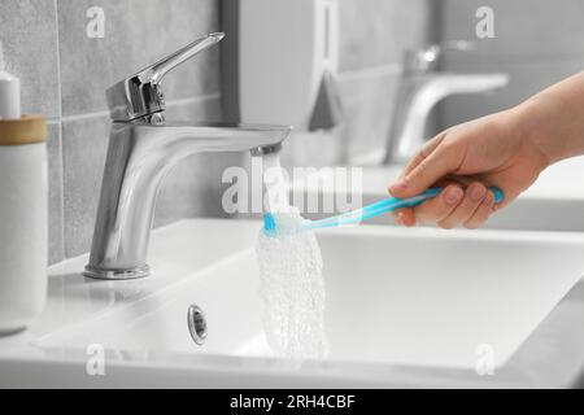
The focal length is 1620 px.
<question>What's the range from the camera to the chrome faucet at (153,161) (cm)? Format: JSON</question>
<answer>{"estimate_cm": 115.5}</answer>
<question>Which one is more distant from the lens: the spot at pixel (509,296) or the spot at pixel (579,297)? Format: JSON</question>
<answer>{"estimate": "spot at pixel (509,296)"}</answer>
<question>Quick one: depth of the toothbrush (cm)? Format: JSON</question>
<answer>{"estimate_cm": 114.6}</answer>
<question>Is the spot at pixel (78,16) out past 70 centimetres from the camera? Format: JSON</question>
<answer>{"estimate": true}</answer>
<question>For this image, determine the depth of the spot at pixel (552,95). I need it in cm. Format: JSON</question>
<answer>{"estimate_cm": 116.9}</answer>
